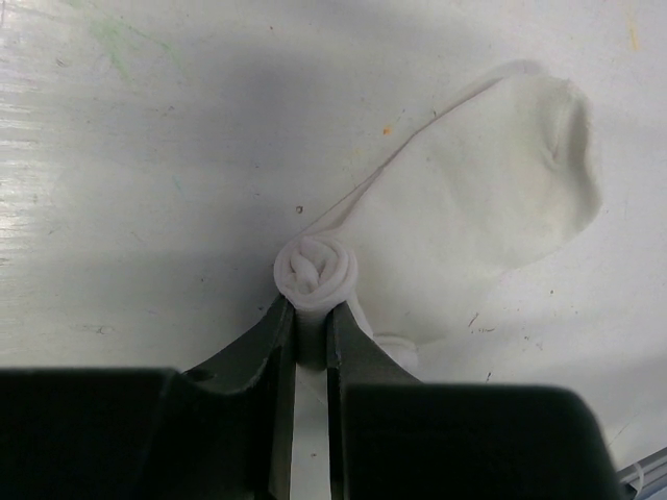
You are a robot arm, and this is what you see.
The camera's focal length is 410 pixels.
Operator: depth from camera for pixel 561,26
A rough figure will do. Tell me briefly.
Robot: Approximately 17 centimetres.
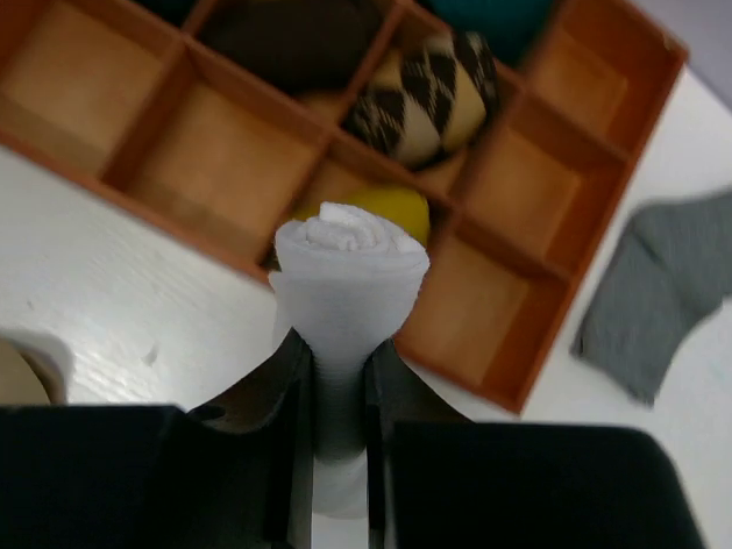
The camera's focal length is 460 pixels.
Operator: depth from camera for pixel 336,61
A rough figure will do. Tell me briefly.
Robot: Approximately 24 centimetres.
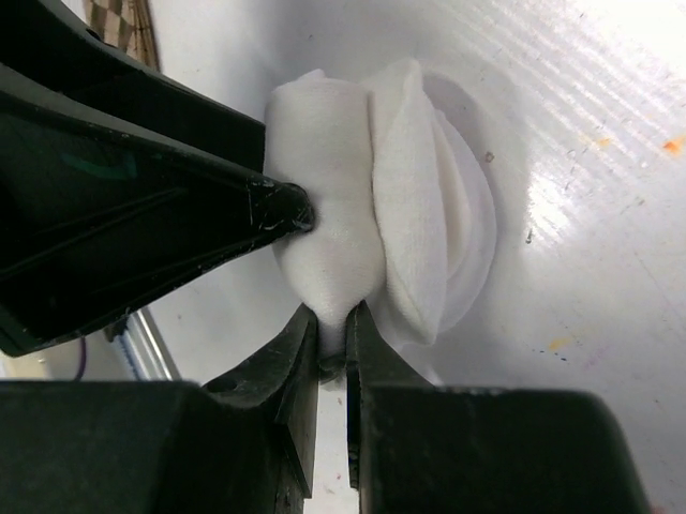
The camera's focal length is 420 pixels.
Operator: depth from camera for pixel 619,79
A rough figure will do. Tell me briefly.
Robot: Approximately 10 centimetres.
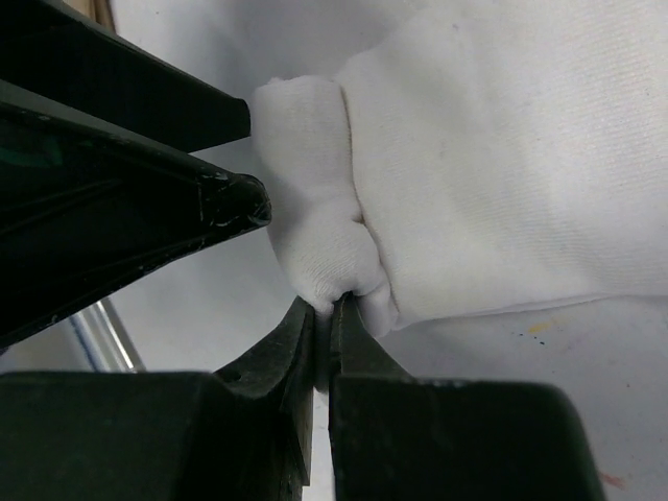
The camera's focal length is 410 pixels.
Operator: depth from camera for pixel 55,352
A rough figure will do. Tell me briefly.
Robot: Approximately 42 centimetres.
